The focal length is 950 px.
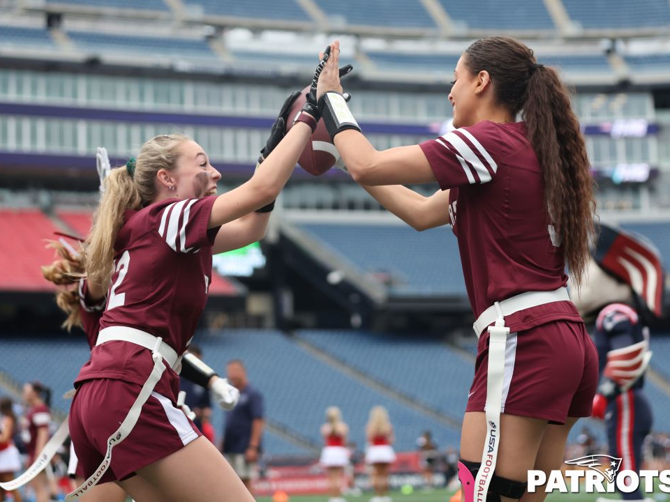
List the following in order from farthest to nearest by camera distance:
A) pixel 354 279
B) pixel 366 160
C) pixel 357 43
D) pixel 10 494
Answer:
1. pixel 357 43
2. pixel 354 279
3. pixel 10 494
4. pixel 366 160

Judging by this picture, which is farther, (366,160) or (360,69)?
(360,69)

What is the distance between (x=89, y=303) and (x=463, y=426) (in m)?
2.04

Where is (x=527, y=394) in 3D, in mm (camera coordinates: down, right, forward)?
(438, 587, 2888)

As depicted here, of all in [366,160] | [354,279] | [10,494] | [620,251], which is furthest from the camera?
[354,279]

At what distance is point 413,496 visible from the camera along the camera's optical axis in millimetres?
16166

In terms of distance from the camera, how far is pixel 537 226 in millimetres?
2986

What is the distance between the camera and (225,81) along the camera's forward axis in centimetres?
3674

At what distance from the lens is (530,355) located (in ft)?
9.56

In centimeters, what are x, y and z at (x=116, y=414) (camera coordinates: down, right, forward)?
(53, -70, 307)

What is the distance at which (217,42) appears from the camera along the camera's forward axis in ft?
126

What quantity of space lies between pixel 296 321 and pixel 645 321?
29616 mm

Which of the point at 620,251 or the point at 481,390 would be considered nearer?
the point at 481,390

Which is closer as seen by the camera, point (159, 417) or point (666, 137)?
point (159, 417)

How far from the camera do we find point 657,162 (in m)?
40.3

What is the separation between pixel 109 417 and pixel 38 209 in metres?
32.7

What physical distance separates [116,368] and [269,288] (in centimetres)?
3304

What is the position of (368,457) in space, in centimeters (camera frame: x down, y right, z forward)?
(324, 53, 1490)

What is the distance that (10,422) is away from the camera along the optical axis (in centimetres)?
1104

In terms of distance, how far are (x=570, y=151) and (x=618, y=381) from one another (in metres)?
4.51

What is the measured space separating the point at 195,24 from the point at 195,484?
1451 inches

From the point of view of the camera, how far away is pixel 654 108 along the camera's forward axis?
41.6 meters

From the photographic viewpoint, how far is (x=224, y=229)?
3660mm
